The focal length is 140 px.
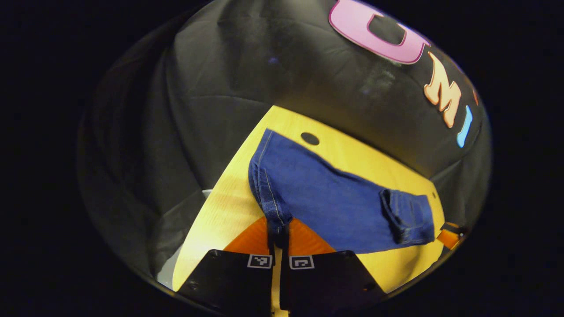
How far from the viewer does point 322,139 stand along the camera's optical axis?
340 millimetres

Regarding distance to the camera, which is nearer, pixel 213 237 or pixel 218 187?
pixel 213 237

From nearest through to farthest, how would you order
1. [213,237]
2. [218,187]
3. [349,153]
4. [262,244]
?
1. [262,244]
2. [213,237]
3. [218,187]
4. [349,153]

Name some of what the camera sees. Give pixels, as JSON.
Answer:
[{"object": "cuff", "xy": [269, 207]}]

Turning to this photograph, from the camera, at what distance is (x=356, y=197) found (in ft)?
0.711

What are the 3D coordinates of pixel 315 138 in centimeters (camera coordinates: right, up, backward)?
(8.3, 6.1, -33.4)

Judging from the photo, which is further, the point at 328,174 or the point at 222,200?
the point at 328,174

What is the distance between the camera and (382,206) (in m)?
0.212

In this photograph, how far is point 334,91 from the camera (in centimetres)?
32.3

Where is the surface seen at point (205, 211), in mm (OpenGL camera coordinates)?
(-91, -70, -140)

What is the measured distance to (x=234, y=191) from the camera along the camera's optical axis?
0.172 metres

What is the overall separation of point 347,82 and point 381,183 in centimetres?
30.8

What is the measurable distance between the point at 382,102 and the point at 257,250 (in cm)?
47.2

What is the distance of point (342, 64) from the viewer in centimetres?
25.4

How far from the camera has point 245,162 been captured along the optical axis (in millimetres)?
212

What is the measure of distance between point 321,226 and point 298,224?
0.222 feet

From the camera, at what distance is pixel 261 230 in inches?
4.10

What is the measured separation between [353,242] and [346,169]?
16.9cm
